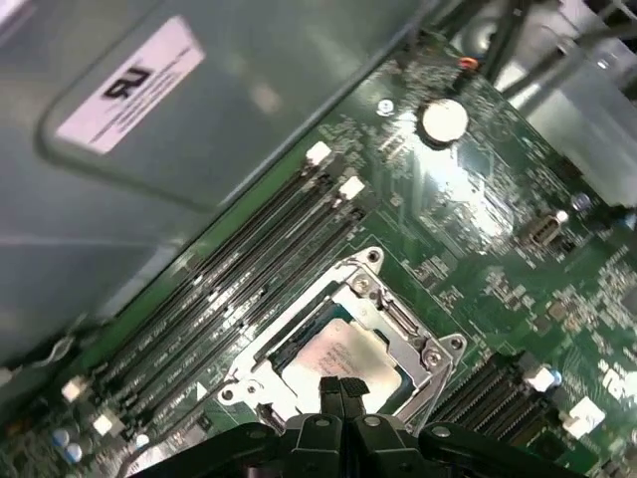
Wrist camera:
- So how far away from us is the spot at (446, 354) in this picture, in m? Answer in JSON.
- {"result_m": 0.177}
- Camera distance of the green motherboard seen at (479, 229), in m? Answer in JSON.
- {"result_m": 0.183}
- What distance is the cpu cover seen at (399, 320) from the camera at, in m? Answer in JSON.
- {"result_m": 0.178}
- For this image, determine the depth of the spot at (511, 285). Answer in m. Answer in JSON.
- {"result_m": 0.183}
